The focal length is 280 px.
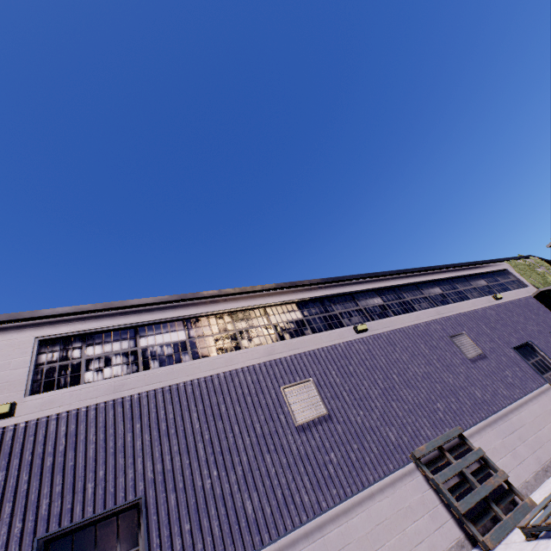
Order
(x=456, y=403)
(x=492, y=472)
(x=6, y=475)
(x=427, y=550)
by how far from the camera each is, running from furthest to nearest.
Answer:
(x=456, y=403) > (x=492, y=472) > (x=427, y=550) > (x=6, y=475)

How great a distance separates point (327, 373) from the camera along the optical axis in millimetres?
8047

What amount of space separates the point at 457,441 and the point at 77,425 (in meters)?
9.40

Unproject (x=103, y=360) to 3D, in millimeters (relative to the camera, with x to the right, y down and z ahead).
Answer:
(-4237, 2092, 6797)

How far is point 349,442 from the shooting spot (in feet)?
22.3

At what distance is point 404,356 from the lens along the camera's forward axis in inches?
366

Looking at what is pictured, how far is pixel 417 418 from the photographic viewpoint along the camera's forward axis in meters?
7.77

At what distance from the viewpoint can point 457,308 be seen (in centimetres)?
1212

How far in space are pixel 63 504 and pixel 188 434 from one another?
2237mm

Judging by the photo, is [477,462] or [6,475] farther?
[477,462]

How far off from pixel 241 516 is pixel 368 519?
269cm

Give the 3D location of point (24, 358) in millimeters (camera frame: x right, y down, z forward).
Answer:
(-5676, 1879, 6230)

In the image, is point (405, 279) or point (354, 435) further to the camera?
point (405, 279)

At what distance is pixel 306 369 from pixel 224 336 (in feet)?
8.55

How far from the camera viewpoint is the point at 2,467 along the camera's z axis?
16.1 ft

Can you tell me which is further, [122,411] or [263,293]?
[263,293]

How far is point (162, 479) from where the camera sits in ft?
17.6

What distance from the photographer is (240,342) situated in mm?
8188

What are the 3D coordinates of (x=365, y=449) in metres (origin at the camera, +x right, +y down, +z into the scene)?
(2.21, 4.29, 6.78)

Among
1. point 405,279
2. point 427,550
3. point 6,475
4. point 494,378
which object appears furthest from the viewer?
point 405,279

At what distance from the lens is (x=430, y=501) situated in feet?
20.8

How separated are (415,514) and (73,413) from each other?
768cm

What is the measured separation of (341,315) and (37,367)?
877 centimetres
